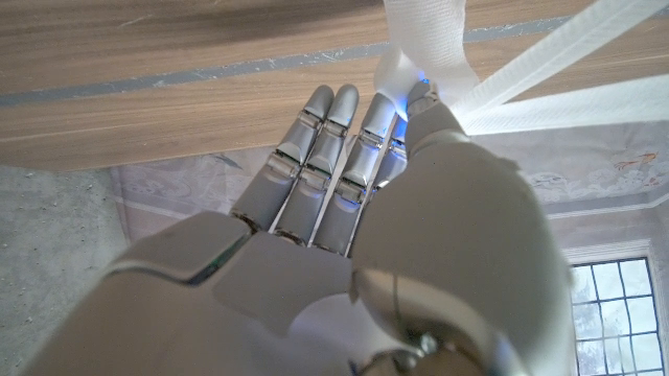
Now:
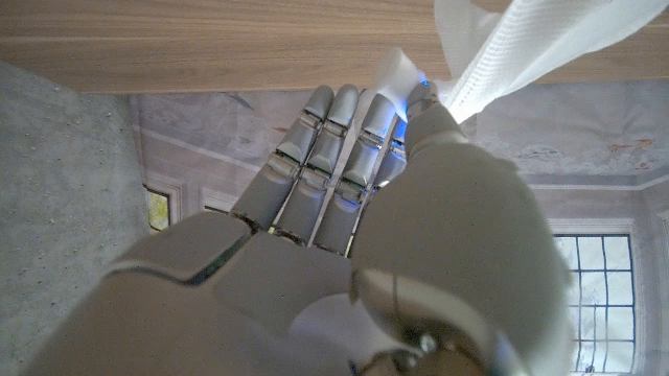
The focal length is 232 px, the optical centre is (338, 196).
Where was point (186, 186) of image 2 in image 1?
hidden
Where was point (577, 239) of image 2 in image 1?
[592, 268]
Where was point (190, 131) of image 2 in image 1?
[177, 198]
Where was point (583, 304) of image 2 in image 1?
[606, 336]
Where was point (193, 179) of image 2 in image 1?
hidden
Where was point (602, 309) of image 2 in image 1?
[626, 339]
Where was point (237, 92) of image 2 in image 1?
[224, 152]
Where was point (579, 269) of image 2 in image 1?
[598, 300]
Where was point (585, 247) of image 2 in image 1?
[602, 274]
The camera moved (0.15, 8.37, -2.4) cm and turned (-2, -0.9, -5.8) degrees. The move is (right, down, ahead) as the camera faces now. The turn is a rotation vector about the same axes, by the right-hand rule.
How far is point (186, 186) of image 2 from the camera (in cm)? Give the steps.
In image 1: hidden, so can't triangulate
Depth by eye ~ 50.4 cm
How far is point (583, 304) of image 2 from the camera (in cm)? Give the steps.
In image 1: (606, 336)
Lens distortion: small, but non-square pixels can throw off triangulation
Depth by eye ~ 47.8 cm
